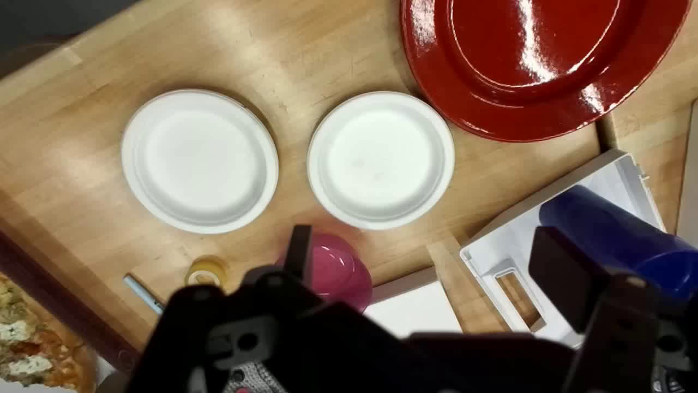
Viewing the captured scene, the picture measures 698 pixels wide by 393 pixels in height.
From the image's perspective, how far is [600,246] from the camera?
0.359 metres

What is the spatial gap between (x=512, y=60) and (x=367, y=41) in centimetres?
14.1

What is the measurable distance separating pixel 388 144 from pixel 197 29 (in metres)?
0.209

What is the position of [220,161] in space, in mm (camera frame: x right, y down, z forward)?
(-132, -35, 409)

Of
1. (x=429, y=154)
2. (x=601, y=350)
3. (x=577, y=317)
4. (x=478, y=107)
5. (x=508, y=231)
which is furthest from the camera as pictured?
(x=508, y=231)

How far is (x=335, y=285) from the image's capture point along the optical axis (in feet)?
1.448

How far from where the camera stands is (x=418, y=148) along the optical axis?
417 mm

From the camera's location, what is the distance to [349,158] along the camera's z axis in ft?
1.377

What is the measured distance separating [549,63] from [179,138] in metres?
0.369

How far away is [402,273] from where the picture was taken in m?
0.491

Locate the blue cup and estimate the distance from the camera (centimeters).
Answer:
(627, 235), 34.3 centimeters

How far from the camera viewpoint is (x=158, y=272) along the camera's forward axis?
475 millimetres

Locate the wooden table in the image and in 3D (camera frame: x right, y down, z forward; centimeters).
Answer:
[327,63], at (-2.0, -12.6, 37.9)

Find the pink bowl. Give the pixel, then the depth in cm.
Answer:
(341,267), 43.2 cm

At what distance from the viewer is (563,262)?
13.6 cm

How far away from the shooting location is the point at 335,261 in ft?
1.407

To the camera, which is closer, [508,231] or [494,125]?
[494,125]

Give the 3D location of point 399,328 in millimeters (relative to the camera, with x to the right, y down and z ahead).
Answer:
(61, 161, 486)

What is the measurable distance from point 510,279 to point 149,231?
1.414ft

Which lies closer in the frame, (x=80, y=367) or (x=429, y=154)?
(x=429, y=154)
